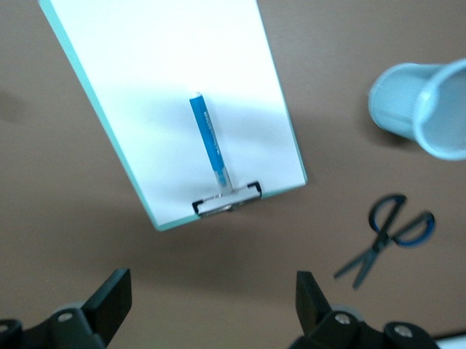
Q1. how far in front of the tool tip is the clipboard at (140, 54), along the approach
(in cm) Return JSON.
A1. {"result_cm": 18.2}

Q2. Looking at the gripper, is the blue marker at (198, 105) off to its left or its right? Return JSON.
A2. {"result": "left"}

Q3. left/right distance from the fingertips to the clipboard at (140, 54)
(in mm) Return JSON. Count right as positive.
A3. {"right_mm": -96}

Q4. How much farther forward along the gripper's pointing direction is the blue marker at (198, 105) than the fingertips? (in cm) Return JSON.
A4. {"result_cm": 18.5}

